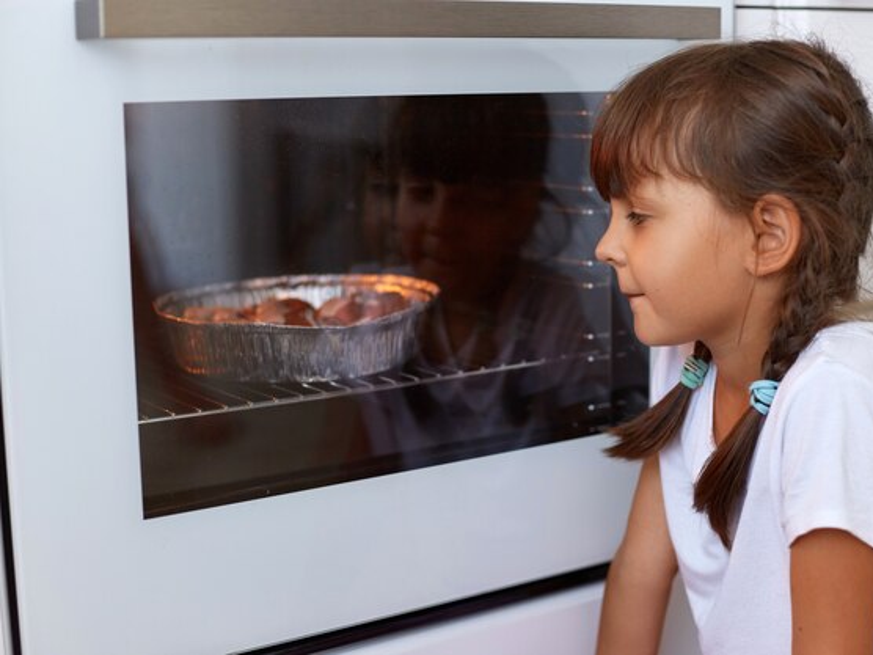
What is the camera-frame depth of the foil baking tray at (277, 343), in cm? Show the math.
Edge pixels: (153, 305), (430, 305)
True span across the line of sight ~ 24.9 cm
Span in pixels = 430 - 153 = 277 px
Focal length ~ 1400 px
Distance = focal length * true span / span in pixels = 1400 * 24.9 / 277 = 125.8 cm
